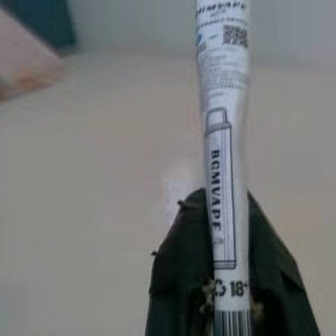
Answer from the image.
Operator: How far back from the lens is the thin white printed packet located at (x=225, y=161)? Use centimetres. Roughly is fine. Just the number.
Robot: 7
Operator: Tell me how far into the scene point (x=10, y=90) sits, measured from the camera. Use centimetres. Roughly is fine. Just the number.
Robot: 65
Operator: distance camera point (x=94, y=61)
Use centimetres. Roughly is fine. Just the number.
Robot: 84
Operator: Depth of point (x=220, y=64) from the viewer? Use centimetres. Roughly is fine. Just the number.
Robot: 8
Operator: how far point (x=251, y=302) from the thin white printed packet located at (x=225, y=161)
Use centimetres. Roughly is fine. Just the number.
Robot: 3
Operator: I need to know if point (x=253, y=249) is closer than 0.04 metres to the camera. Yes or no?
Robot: no
